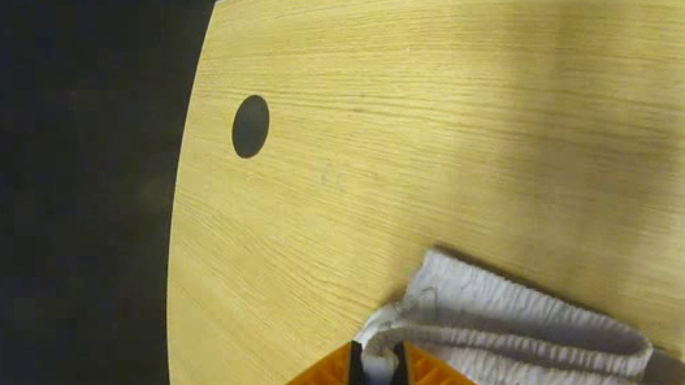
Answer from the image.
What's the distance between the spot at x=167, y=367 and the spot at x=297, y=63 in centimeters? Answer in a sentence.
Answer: The spot at x=167, y=367 and the spot at x=297, y=63 are 42.1 centimetres apart.
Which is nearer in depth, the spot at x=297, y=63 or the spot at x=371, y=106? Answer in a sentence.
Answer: Measured from the camera, the closer of the spot at x=297, y=63 and the spot at x=371, y=106 is the spot at x=371, y=106.
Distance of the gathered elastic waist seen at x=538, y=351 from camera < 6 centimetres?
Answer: no
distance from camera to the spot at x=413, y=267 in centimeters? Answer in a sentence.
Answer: Seen from the camera, the spot at x=413, y=267 lies at a depth of 21.1 centimetres.
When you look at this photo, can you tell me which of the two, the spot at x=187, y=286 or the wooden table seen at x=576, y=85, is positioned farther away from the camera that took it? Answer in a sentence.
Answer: Seen from the camera, of the spot at x=187, y=286 and the wooden table seen at x=576, y=85 the further one is the spot at x=187, y=286.
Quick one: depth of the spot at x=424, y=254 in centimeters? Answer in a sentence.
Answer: Seen from the camera, the spot at x=424, y=254 lies at a depth of 20.8 centimetres.
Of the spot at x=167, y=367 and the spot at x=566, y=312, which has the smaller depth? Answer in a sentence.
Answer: Of the spot at x=167, y=367 and the spot at x=566, y=312, the shallower in depth is the spot at x=566, y=312.
